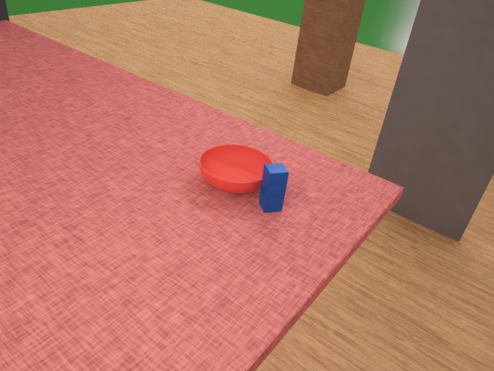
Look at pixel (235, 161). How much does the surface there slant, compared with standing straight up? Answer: approximately 50 degrees
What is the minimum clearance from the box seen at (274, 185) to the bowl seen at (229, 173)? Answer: approximately 0.8 centimeters
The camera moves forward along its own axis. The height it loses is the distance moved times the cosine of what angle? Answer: approximately 56 degrees
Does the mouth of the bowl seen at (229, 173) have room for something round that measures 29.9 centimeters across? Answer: no
